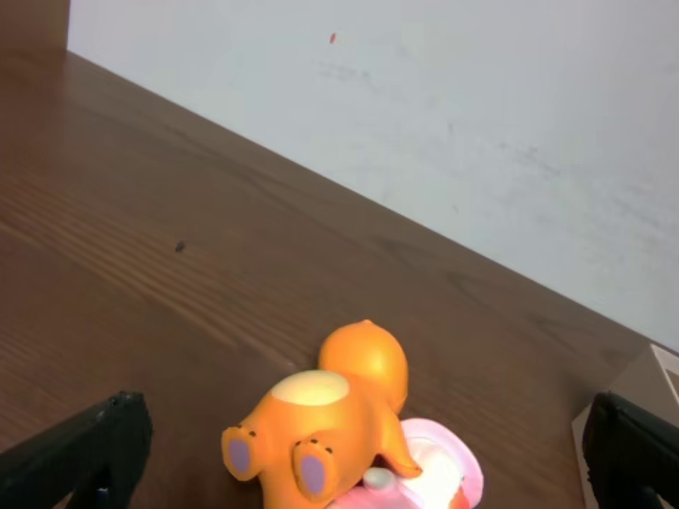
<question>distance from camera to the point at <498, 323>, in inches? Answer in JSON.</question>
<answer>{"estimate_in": 19.4}</answer>
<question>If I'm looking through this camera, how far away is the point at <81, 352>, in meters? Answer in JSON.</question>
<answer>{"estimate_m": 0.284}</answer>
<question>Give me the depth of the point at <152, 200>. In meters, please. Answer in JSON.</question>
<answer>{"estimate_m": 0.445}</answer>
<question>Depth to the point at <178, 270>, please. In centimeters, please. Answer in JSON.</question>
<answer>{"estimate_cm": 37.7}</answer>
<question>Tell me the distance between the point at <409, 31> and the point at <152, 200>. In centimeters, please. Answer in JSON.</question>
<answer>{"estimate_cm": 34.0}</answer>
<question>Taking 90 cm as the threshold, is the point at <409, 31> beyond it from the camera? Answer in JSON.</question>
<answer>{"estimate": false}</answer>
